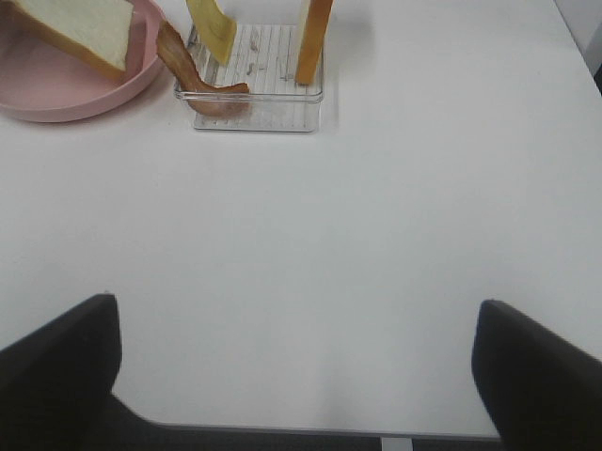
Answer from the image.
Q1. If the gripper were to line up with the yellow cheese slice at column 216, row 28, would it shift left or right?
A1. Should be left.

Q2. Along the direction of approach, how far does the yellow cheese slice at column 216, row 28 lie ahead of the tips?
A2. 0.434m.

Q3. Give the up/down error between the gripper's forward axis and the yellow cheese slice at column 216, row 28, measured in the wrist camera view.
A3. A correction of 0.072m up.

